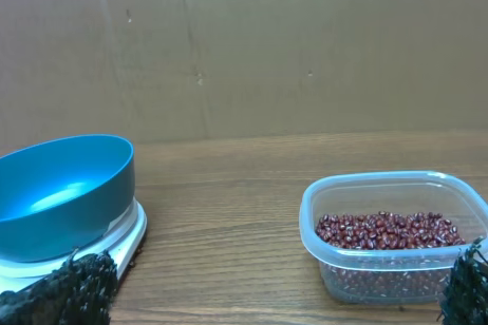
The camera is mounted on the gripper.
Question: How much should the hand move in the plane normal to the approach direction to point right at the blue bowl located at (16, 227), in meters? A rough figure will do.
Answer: 0.22m left, then 0.10m down

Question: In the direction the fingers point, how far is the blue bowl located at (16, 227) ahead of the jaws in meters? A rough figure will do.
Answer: 0.15m

